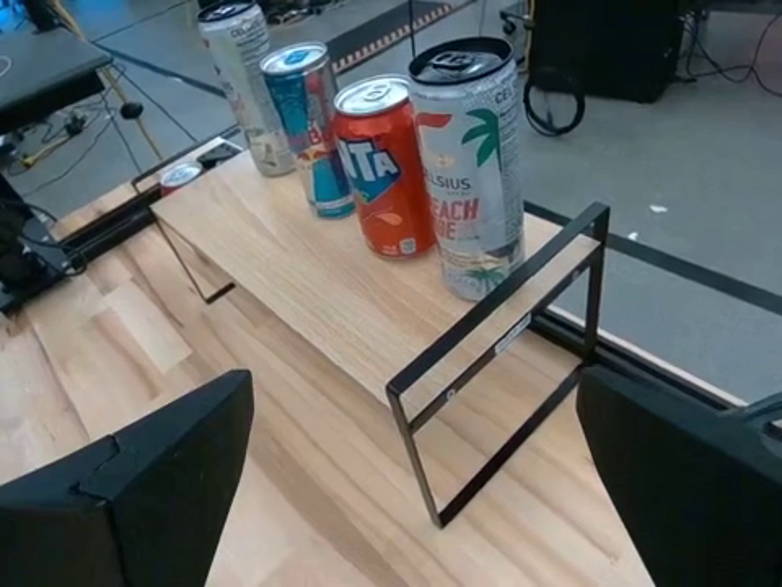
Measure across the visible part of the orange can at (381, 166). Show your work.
True span ≈ 12.5 cm
Edges: (366, 79), (398, 256)
Apparent span = √((398 − 366)² + (256 − 79)²) = 180 px
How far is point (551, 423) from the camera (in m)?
0.45
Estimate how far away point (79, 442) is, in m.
0.54
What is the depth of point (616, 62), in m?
2.25
